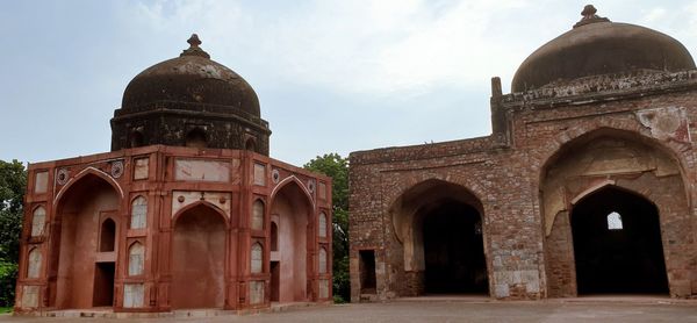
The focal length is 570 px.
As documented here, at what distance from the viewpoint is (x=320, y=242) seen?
49.2ft

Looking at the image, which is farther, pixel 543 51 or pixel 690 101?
pixel 543 51

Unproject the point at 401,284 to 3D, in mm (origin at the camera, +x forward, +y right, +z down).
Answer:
(17203, 1590, 3686)

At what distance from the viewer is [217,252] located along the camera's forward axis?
12359 millimetres

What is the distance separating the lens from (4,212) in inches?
822

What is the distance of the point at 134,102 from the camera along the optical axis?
1453cm

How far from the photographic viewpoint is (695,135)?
13.8 m

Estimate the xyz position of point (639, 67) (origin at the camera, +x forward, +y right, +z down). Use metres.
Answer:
(15.22, 7.74, -2.49)

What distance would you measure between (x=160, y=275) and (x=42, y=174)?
14.0 ft

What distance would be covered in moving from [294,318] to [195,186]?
3.48 m

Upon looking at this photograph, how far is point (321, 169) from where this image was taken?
24609mm

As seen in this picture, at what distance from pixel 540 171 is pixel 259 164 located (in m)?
7.47

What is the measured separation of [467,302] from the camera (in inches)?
587

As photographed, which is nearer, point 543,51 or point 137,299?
point 137,299

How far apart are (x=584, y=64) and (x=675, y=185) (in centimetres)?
390

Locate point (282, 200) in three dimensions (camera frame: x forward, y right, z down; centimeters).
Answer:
(1481, -170, 101)

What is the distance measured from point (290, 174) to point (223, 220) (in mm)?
2396

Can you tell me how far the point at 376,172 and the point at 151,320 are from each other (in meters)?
8.47

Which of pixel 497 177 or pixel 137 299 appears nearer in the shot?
pixel 137 299

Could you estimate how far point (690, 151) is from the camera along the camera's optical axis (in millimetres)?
13734

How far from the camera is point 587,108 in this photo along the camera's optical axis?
14883 millimetres

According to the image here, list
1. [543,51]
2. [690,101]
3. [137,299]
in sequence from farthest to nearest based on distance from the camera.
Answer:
[543,51], [690,101], [137,299]

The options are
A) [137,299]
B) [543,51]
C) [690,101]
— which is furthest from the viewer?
[543,51]
